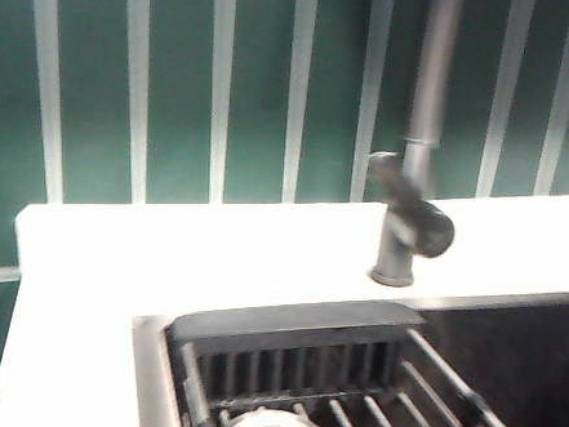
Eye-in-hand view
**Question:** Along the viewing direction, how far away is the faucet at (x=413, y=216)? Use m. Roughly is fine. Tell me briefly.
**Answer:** Looks like 0.49 m.

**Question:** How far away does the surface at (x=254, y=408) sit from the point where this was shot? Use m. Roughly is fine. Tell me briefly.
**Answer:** Approximately 0.48 m.

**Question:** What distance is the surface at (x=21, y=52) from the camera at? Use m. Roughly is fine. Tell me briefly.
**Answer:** Looks like 0.49 m.

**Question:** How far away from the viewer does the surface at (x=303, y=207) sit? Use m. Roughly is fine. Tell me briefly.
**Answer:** 0.62 m, roughly.

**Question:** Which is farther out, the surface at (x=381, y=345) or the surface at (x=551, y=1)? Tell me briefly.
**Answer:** The surface at (x=551, y=1) is the more distant one.

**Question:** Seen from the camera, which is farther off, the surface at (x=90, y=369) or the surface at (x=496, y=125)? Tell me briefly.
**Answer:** The surface at (x=496, y=125) sits farther back.

